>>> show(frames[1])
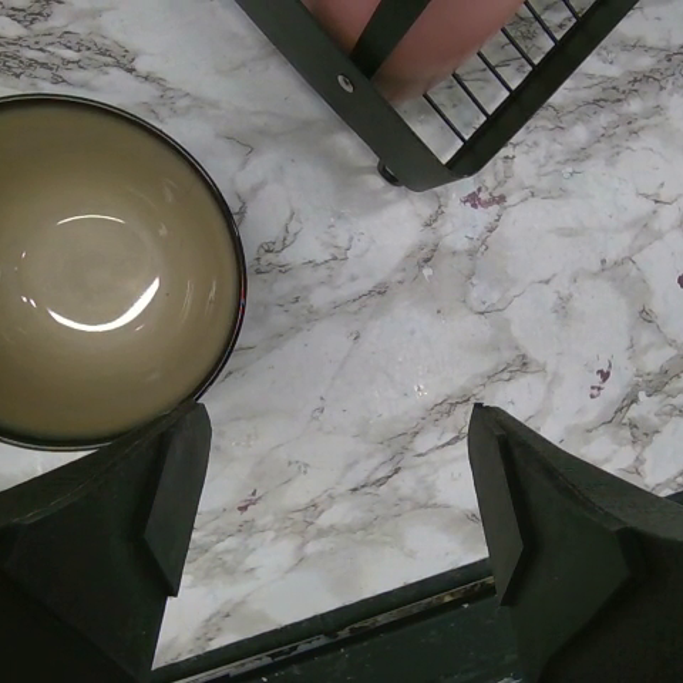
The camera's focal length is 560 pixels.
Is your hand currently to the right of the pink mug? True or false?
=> False
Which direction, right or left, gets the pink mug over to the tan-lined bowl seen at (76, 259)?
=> Left
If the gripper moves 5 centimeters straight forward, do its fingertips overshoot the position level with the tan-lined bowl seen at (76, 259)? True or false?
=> False
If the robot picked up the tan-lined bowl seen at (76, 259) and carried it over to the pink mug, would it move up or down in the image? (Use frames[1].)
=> Up
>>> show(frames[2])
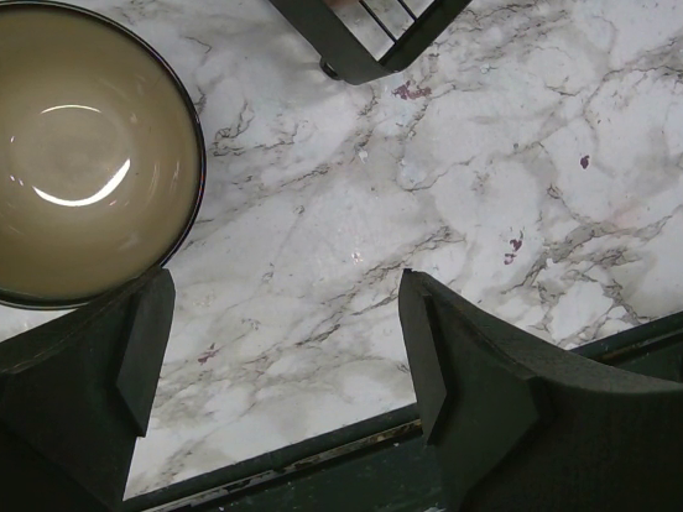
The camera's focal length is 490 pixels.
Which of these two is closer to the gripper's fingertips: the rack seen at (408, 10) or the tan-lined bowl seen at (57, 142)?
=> The tan-lined bowl
